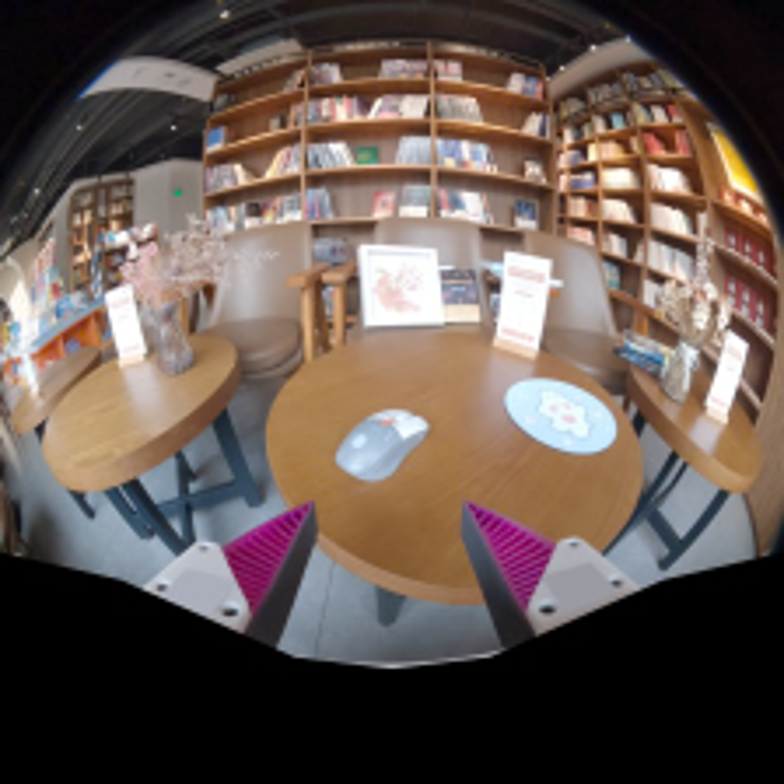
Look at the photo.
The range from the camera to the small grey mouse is 331 millimeters.
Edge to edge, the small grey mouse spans 61 millimeters.
